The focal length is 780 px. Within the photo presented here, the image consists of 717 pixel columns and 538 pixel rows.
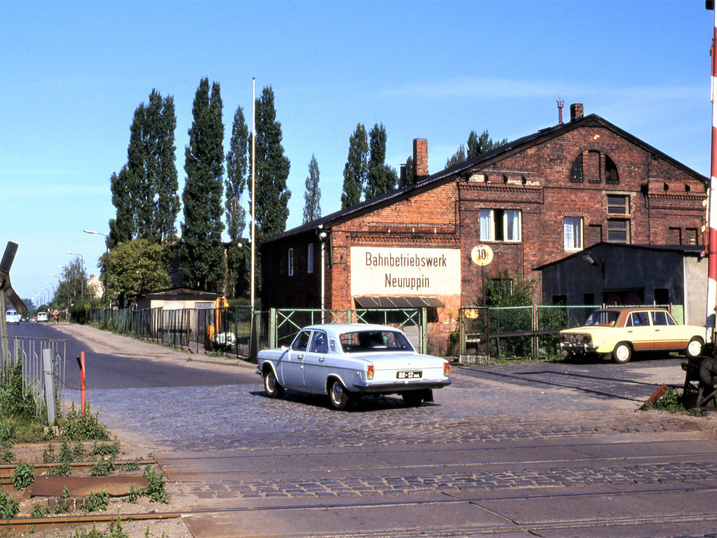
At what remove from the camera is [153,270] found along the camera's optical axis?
60948mm

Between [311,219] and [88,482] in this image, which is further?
[311,219]

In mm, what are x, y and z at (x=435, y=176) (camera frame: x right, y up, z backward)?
(3501, 4204, -35317)

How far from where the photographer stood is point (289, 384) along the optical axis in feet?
52.8

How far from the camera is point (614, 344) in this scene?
24.1 meters

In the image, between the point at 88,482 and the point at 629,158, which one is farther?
the point at 629,158

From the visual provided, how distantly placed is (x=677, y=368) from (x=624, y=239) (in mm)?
14270

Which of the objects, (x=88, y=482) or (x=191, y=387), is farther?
(x=191, y=387)

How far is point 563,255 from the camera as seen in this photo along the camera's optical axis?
3448cm

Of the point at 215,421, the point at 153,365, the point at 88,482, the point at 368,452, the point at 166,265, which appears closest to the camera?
the point at 88,482

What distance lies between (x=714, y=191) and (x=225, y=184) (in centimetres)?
4985

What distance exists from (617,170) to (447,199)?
8.52 metres

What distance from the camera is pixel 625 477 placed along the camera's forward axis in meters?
8.47

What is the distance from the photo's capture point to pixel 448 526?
6431mm

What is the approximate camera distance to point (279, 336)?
26.2 meters

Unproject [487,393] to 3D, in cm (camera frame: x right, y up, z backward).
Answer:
(292, -283, -1763)

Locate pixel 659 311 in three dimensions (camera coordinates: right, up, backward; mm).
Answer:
(9656, -1349, -24903)

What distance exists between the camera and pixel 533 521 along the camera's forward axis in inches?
260

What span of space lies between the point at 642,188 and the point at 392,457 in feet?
95.5

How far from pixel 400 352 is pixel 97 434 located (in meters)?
5.99

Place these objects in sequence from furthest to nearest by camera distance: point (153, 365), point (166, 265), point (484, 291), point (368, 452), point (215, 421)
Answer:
point (166, 265) → point (484, 291) → point (153, 365) → point (215, 421) → point (368, 452)

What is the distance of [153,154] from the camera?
62385mm

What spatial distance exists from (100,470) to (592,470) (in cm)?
550
